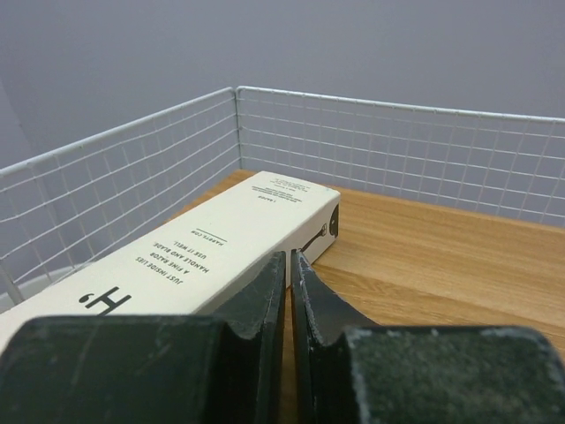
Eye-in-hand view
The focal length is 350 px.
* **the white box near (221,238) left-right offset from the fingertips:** Left by 28 mm
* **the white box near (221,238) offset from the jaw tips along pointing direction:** 5 mm
